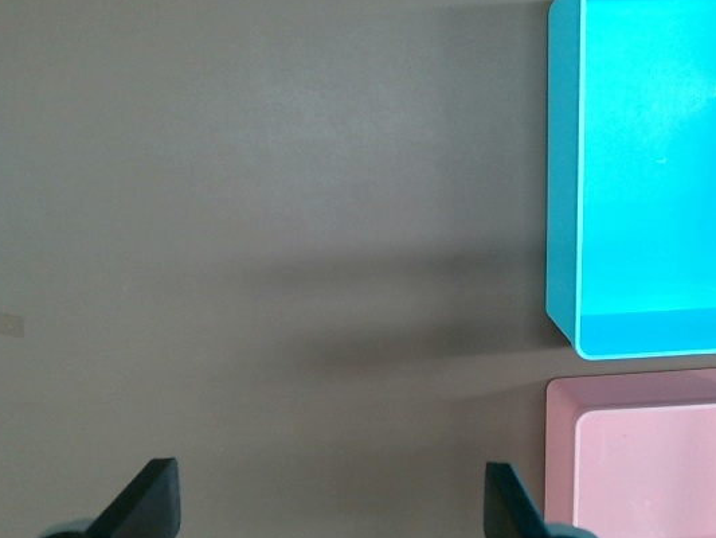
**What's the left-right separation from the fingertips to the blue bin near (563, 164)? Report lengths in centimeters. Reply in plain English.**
The side offset from the fingertips to the blue bin near (563, 164) works out to 18.3 cm to the right.

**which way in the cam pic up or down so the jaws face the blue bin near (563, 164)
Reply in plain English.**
Judging by the wrist camera, the tool tip reaches alignment with the blue bin near (563, 164) by moving up.

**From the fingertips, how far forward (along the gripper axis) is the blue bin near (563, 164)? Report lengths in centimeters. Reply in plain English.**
Along where the gripper points, the separation between its tips and the blue bin near (563, 164) is 30.7 cm.

